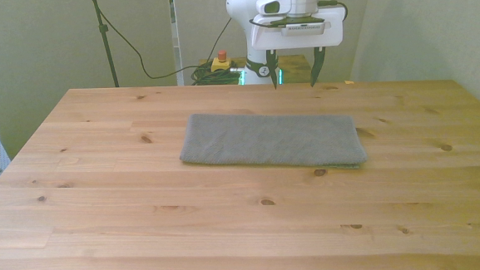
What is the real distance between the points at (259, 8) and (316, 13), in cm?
12.2
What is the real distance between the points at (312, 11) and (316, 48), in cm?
9.4
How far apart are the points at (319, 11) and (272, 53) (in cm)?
13.1
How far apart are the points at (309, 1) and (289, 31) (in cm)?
7.5
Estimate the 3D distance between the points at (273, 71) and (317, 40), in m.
0.12
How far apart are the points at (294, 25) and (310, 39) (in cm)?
4.9
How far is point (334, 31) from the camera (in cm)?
69.7
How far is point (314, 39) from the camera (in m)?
0.71
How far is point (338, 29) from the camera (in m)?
0.69
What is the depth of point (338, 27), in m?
0.69
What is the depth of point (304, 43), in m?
0.71
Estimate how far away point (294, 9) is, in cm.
65.5
